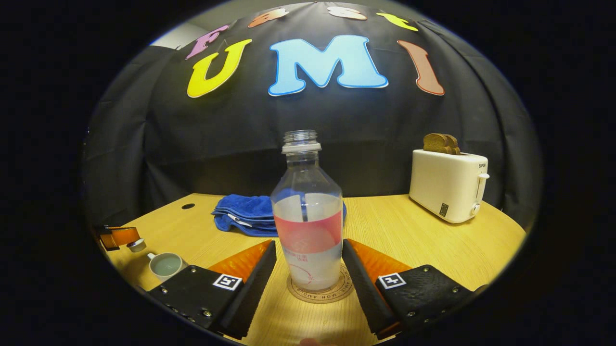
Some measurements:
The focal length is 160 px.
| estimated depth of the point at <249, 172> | 478 mm. |
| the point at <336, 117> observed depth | 387 mm. |
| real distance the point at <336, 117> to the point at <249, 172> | 330 mm. |
